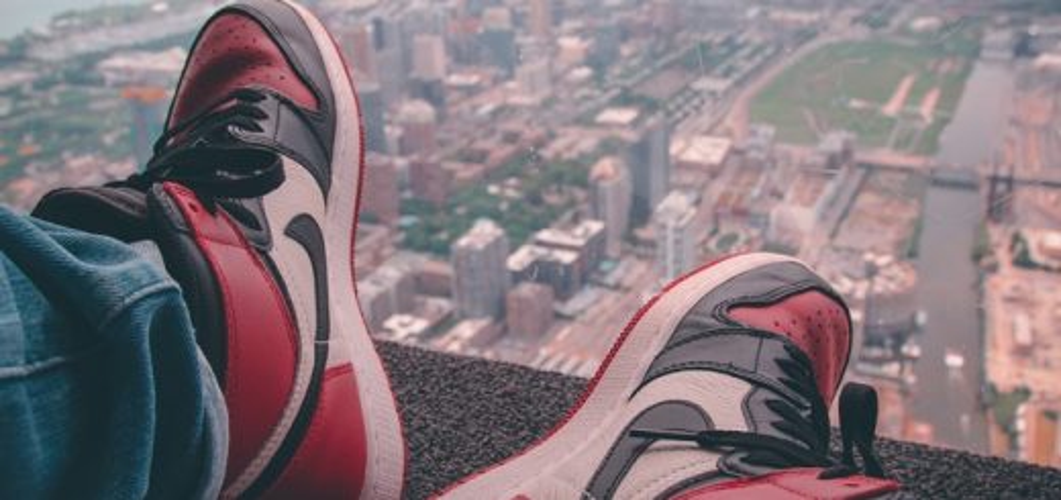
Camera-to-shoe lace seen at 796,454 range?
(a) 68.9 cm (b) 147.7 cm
(a)
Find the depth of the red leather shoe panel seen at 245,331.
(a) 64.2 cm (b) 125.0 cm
(a)
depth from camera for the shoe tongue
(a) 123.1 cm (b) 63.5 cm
(b)
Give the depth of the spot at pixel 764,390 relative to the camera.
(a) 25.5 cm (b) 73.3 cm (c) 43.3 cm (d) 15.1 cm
(b)
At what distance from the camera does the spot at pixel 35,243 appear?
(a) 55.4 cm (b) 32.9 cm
(a)
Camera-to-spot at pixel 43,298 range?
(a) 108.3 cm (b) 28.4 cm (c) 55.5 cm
(c)
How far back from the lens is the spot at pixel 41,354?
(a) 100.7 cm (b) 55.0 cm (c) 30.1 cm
(b)
